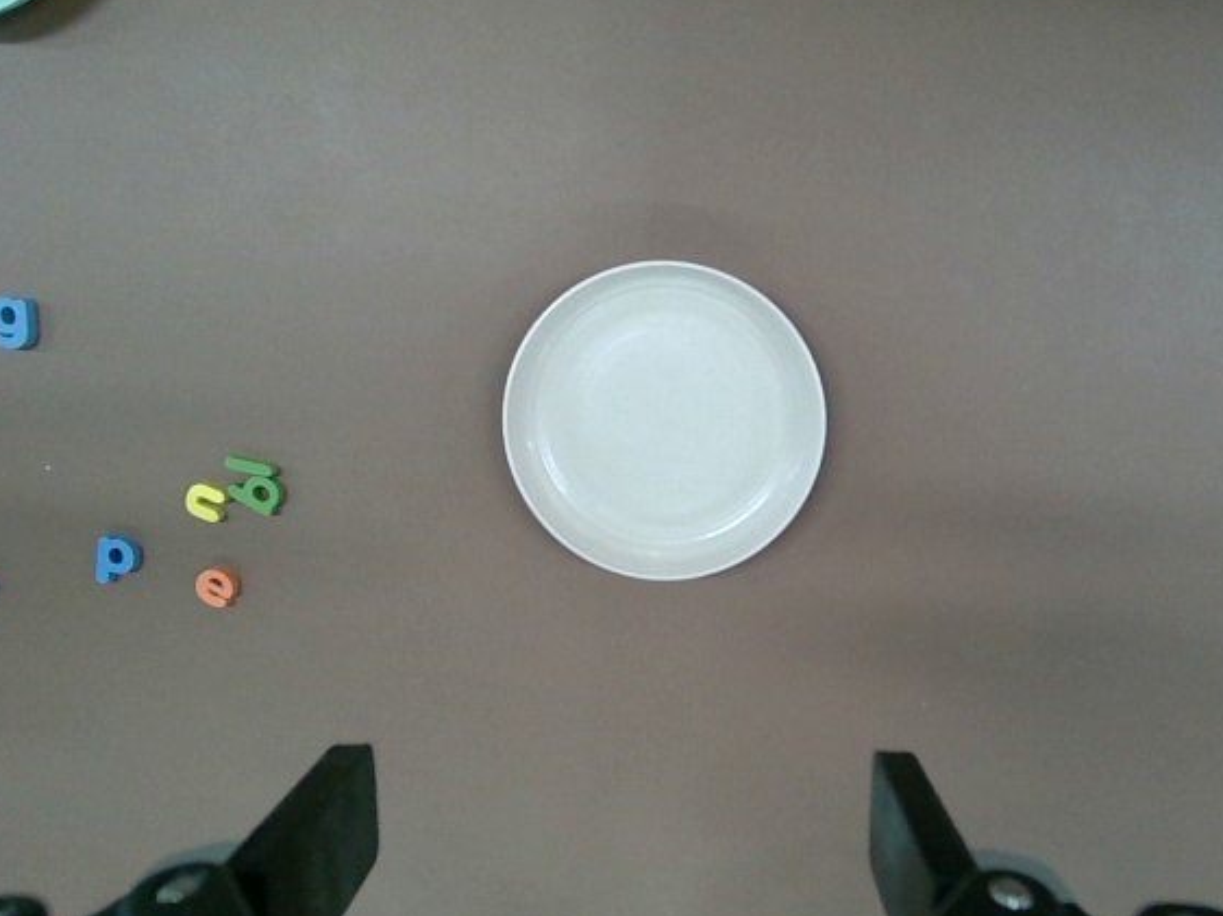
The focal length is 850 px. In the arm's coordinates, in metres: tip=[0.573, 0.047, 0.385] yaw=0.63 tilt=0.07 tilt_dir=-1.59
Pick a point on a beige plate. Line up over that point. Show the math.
Beige plate: at (664, 423)
Spot straight below the gripper: (690, 452)
Gap right in the picture ≈ -0.015 m
Gap up in the picture ≈ 0.020 m
Picture right, in the arm's axes = (cos(yaw), sin(yaw)) = (cos(0.63), sin(0.63)) = (0.808, 0.589)
Picture up, in the arm's axes = (-sin(yaw), cos(yaw)) = (-0.589, 0.808)
Move = gap right · picture right + gap up · picture up = -0.015 · (0.808, 0.589) + 0.020 · (-0.589, 0.808) = (-0.024, 0.007) m
Target = tip + move = (0.573, 0.047) + (-0.024, 0.007) = (0.549, 0.054) m
Length of the move = √((-0.024)² + 0.007²) = 0.025 m
Lined up already (within 0.02 m)? 0.025 ≥ 0.02, so no
